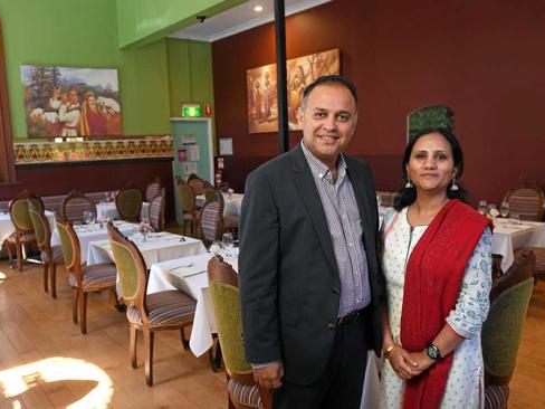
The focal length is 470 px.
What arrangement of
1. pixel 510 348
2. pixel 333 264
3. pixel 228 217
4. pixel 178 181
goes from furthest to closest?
1. pixel 178 181
2. pixel 228 217
3. pixel 510 348
4. pixel 333 264

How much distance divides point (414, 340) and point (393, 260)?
11.0 inches

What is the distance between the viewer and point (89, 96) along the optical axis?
7963mm

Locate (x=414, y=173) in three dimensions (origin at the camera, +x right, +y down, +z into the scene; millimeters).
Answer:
(510, -110, 1709)

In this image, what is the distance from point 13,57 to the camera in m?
7.20

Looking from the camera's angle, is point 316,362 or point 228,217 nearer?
point 316,362

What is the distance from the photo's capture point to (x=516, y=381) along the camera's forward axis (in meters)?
3.09

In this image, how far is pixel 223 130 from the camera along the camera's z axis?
9634 millimetres

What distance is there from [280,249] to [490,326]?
100 centimetres

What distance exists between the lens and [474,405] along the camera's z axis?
1.65 meters

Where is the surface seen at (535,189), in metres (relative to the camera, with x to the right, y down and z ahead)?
(2.78, -0.16, 5.08)

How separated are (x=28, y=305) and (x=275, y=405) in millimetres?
4058

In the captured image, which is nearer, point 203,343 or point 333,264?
point 333,264

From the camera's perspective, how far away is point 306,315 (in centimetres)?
154

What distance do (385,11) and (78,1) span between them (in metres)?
5.01

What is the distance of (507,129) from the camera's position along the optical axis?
5571 millimetres

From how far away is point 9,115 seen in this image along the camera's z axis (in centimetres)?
719

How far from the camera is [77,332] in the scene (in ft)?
13.4

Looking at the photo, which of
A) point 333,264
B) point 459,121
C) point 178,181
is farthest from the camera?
point 178,181

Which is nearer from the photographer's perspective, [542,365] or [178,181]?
[542,365]

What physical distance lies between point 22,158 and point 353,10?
5594mm

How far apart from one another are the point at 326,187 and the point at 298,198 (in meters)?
0.14

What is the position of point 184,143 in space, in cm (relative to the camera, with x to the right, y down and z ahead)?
(-179, -124, 954)
